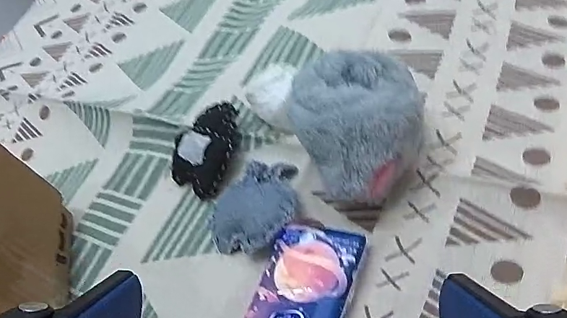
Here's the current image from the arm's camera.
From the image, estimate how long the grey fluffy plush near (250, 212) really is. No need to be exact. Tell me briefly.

The real-world length of the grey fluffy plush near (250, 212) comes to approximately 72 mm.

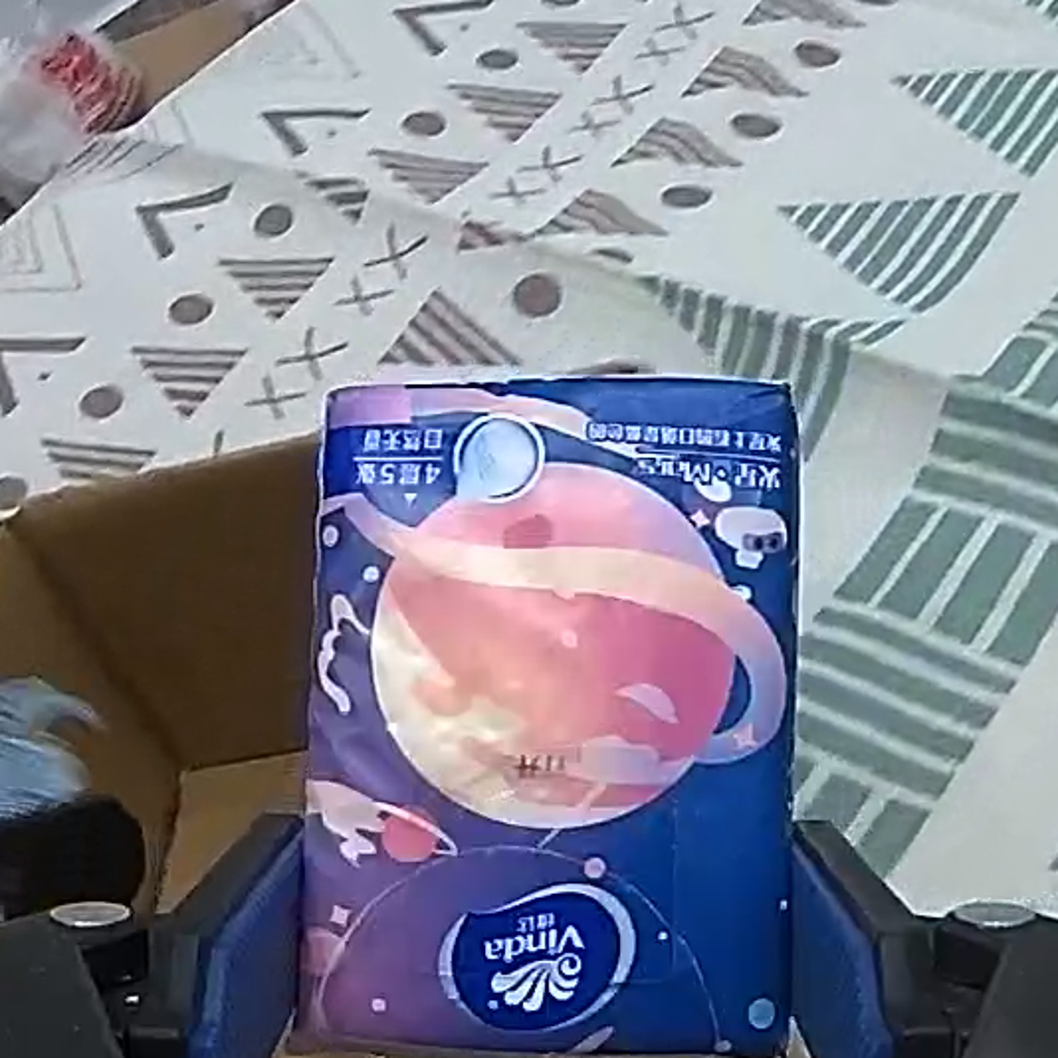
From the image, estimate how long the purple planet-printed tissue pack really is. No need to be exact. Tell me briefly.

The real-world length of the purple planet-printed tissue pack comes to approximately 62 mm.

